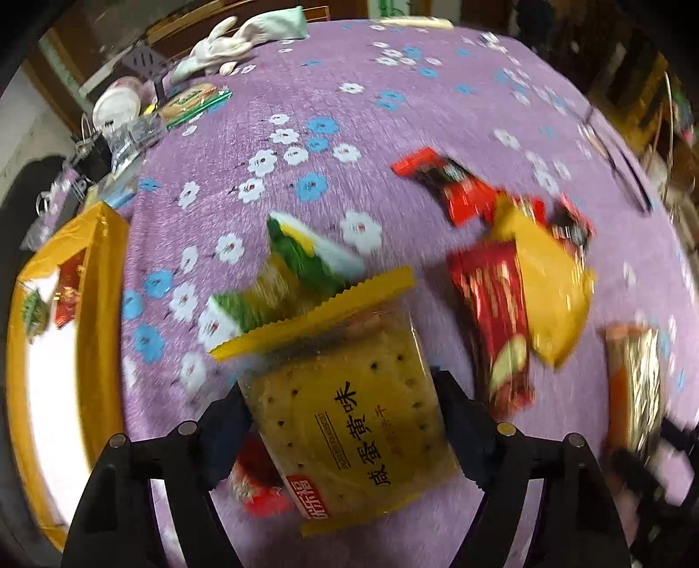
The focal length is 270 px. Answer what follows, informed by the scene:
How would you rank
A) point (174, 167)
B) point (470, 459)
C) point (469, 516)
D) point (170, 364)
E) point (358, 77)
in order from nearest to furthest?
point (470, 459) < point (469, 516) < point (170, 364) < point (174, 167) < point (358, 77)

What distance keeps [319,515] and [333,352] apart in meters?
0.073

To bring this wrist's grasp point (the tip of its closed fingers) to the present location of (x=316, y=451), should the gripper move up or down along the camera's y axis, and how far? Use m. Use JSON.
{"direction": "down", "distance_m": 0.020}

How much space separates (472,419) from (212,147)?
0.844ft

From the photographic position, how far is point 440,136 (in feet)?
0.551

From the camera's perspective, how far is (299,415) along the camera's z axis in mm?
89

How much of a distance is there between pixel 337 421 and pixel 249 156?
7.44 inches

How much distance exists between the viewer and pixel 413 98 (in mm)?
188

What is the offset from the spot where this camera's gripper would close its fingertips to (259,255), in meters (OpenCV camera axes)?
(-0.049, -0.061, 0.015)

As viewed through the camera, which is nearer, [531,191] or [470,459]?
[470,459]

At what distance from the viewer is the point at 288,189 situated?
159mm

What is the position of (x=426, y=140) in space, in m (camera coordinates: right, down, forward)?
(0.060, -0.120, 0.167)

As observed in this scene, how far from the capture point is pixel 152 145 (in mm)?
206

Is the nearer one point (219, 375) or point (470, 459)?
point (470, 459)

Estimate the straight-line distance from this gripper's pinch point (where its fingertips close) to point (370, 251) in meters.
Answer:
0.064

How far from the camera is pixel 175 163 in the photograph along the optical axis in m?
0.186

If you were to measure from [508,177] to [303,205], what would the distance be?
146mm

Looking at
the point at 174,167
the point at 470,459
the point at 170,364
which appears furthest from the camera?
the point at 174,167

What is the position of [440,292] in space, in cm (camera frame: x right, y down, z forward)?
(4.8, -0.4, 13.1)

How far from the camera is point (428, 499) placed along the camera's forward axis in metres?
0.100

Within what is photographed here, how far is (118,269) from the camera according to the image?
149 mm

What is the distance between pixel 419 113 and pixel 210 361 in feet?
0.777

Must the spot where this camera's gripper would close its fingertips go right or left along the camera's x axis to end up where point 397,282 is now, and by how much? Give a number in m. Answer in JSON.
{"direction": "right", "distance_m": 0.018}

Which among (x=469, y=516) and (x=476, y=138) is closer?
(x=469, y=516)

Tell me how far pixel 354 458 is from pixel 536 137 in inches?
11.14

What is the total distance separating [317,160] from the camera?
0.544 ft

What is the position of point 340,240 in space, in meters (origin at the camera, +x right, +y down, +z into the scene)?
(-0.003, -0.033, 0.145)
